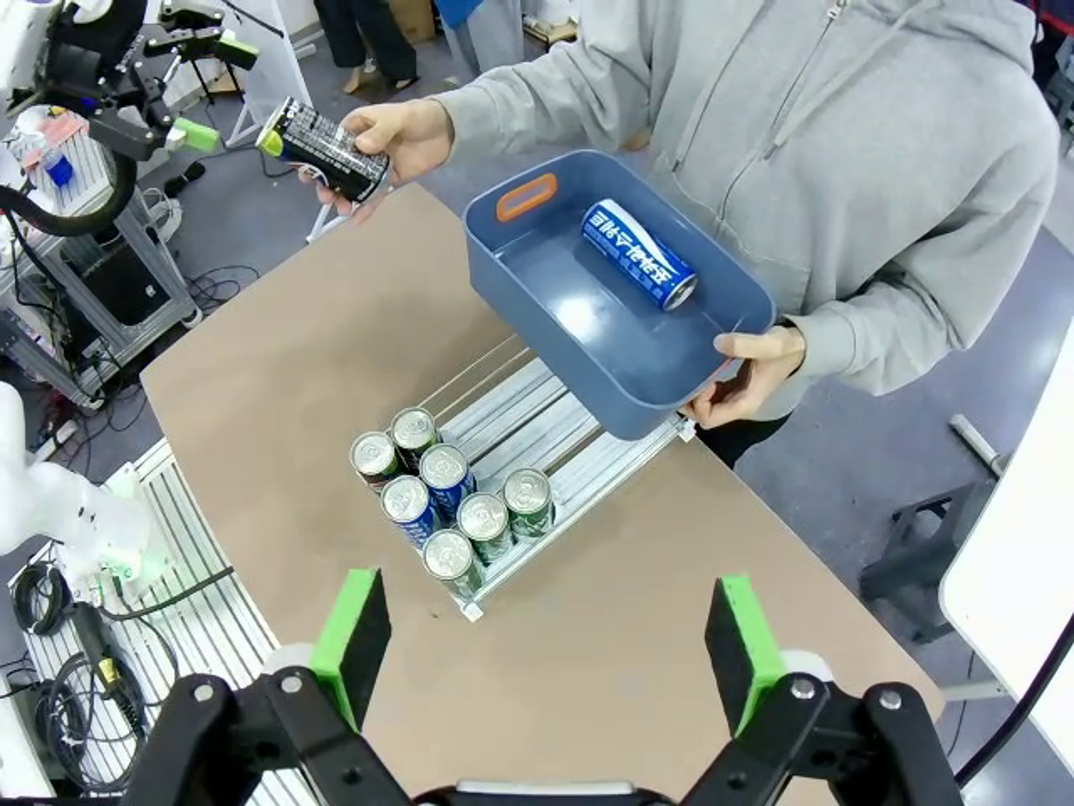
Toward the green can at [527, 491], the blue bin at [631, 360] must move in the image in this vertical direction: down.
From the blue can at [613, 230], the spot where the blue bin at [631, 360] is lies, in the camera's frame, 0.7 inches to the right, 5.4 inches down and 0.3 inches forward.
